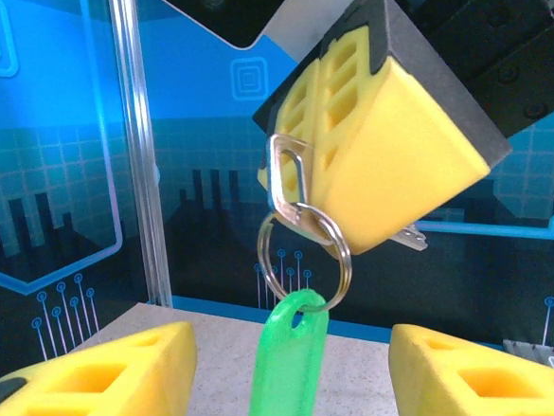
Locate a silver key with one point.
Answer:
(287,183)

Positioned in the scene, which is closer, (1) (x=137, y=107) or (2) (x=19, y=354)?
(2) (x=19, y=354)

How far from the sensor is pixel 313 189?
0.251 ft

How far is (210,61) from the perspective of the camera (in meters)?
0.710

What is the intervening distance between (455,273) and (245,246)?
1.349ft

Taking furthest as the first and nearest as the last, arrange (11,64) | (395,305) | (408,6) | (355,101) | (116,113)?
(116,113) → (395,305) → (11,64) → (408,6) → (355,101)

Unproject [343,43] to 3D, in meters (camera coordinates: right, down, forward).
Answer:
(0.019, -0.047, 0.104)

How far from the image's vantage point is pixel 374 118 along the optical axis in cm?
7.4

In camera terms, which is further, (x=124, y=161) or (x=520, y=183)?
(x=124, y=161)

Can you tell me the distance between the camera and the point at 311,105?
3.94 inches

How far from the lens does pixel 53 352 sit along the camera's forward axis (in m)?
0.651

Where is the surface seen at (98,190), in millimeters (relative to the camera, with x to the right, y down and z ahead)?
(-349, -33, 724)

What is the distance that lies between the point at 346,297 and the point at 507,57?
0.667 meters

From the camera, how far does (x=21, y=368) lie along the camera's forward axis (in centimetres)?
59.9

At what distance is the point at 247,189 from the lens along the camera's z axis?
75.3 cm

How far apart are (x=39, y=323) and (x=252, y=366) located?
0.366 metres

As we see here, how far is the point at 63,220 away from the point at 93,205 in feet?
0.218

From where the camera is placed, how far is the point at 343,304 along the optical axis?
742mm
